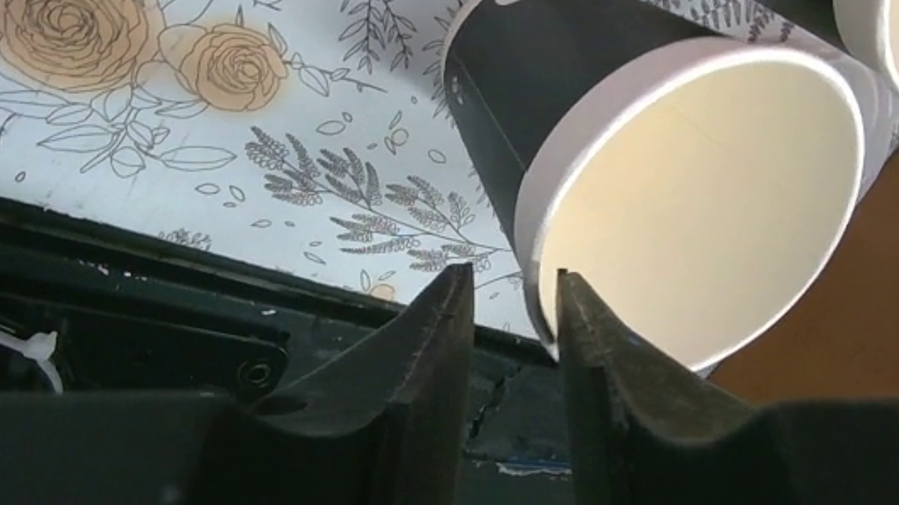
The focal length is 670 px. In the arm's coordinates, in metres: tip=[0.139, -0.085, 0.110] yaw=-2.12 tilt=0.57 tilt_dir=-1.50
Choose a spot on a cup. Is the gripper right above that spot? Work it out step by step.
Cup: at (675, 162)
Spot straight below the gripper: (383, 119)
Gap right in the picture ≈ 0.058 m
Gap up in the picture ≈ 0.009 m (measured parallel to the ground, though from here the point appears below the landing spot)
Picture right, in the arm's axes = (cos(yaw), sin(yaw)) = (cos(-2.12), sin(-2.12)) = (-0.522, -0.853)
Picture up, in the arm's axes = (-sin(yaw), cos(yaw)) = (0.853, -0.522)
Move = gap right × picture right + gap up × picture up = 0.058 × (-0.522, -0.853) + 0.009 × (0.853, -0.522) = (-0.023, -0.054) m
New position = tip + move = (0.139, -0.085) + (-0.023, -0.054) = (0.116, -0.139) m
Distance to move = √((-0.023)² + (-0.054)²) = 0.059 m
Lined up (within 0.02 m)? 0.059 ≥ 0.02, so no
